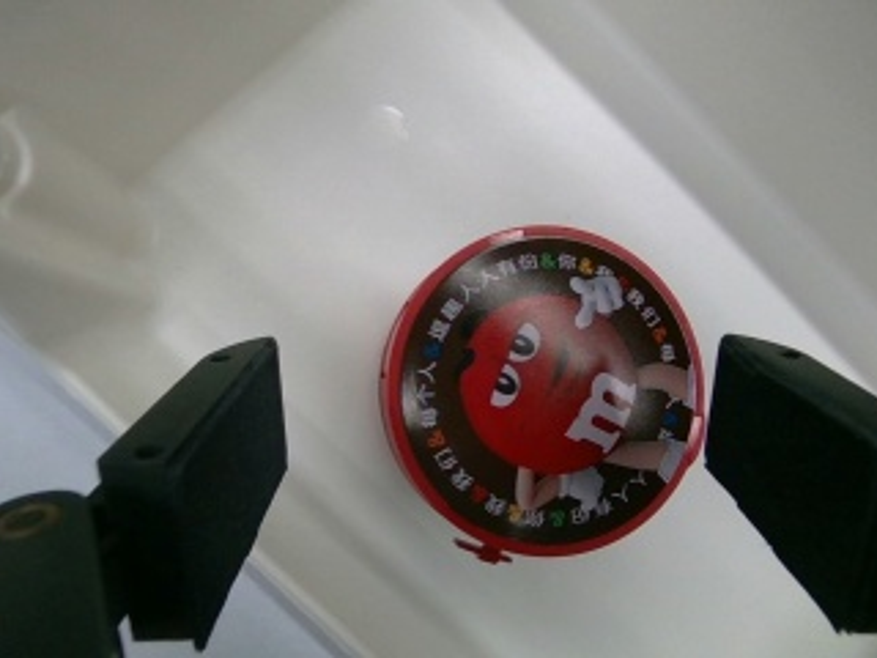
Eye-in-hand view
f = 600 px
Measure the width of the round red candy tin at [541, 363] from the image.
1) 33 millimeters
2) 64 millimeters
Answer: 2)
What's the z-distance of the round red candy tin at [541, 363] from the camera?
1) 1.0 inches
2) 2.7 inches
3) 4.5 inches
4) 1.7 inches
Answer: 3)
